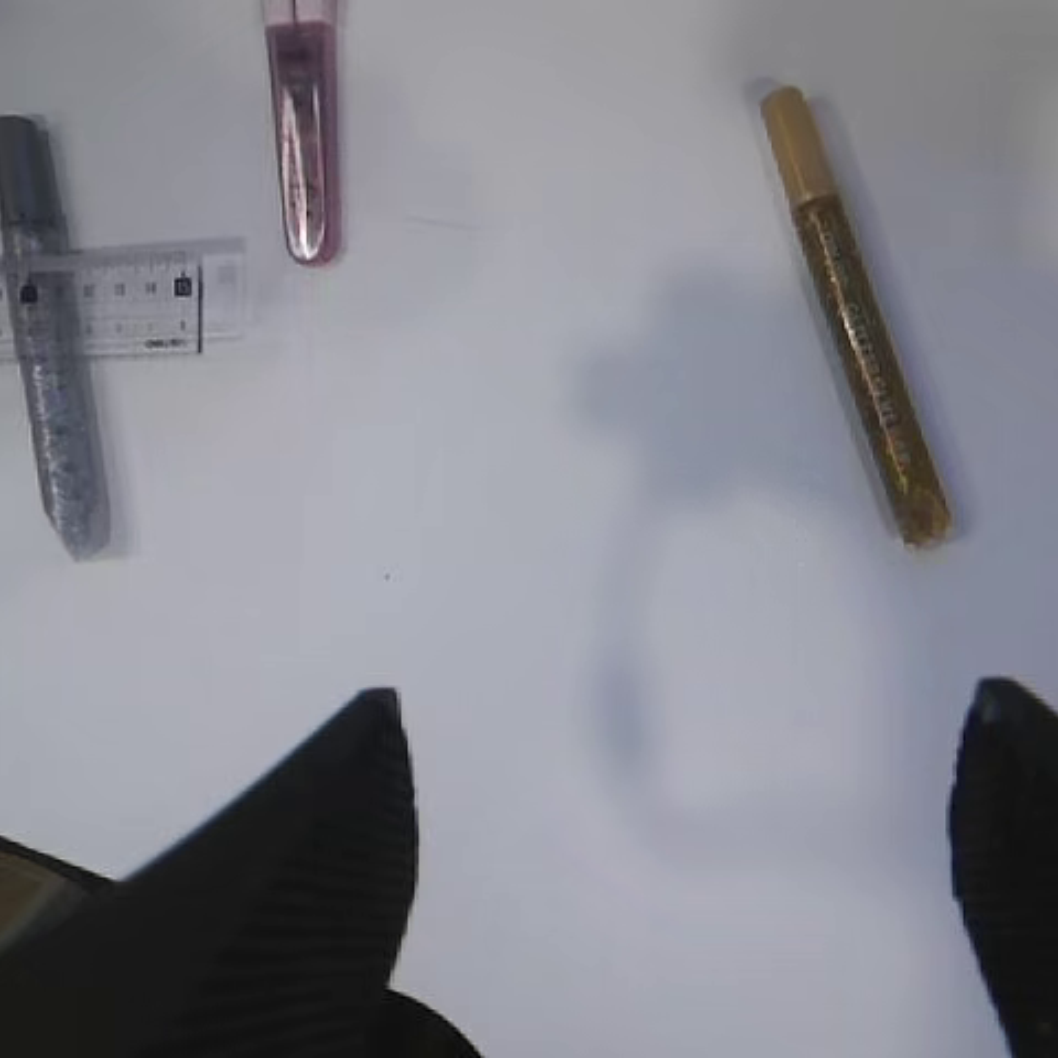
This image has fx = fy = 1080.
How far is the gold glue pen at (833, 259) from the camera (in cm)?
29.1
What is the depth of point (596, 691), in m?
0.303
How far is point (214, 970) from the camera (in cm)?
7.2
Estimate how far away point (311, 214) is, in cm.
31.3
